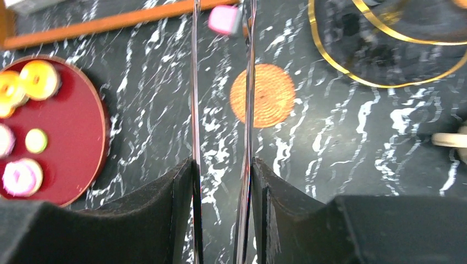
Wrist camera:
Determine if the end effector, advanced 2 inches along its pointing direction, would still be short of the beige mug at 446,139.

Yep

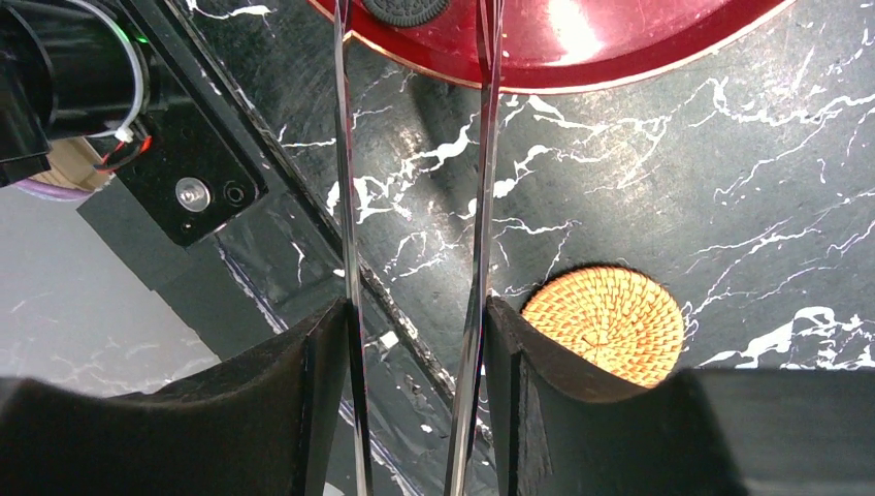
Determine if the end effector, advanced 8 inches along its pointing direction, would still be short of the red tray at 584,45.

Nope

